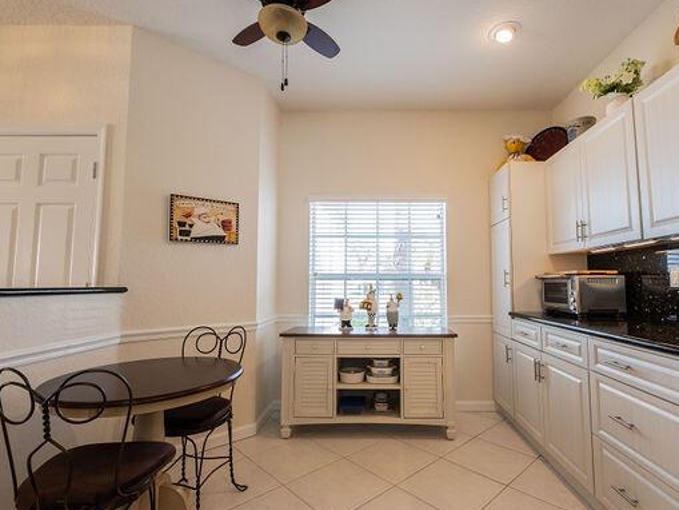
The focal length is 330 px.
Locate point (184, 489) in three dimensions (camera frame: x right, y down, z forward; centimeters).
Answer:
(-90, 139, 207)

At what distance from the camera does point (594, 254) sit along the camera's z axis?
2.54 metres

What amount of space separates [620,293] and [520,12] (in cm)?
200

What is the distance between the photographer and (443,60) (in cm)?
260

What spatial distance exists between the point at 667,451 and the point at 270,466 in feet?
7.18

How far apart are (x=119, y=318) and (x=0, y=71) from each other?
1.91 m

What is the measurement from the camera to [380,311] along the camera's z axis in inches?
131

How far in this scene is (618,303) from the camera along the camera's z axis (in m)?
2.10

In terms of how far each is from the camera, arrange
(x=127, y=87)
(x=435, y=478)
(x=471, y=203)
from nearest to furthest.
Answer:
1. (x=435, y=478)
2. (x=127, y=87)
3. (x=471, y=203)

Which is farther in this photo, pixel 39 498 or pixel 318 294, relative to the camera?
pixel 318 294

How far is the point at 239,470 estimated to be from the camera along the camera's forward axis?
228cm

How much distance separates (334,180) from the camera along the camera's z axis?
3.45m

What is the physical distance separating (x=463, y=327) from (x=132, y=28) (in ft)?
11.8

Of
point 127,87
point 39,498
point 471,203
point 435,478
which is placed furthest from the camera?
point 471,203

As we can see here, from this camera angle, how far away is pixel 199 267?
268 centimetres

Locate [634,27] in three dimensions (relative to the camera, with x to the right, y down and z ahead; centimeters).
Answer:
(203, -156, 208)

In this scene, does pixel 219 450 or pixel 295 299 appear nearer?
pixel 219 450

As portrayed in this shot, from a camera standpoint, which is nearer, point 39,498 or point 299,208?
point 39,498

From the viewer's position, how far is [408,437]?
2615mm

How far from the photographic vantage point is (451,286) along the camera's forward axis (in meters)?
3.24

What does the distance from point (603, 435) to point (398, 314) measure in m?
1.67

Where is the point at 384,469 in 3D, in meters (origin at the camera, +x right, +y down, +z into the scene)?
(0.32, 1.43, 2.19)

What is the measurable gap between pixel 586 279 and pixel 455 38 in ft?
6.41
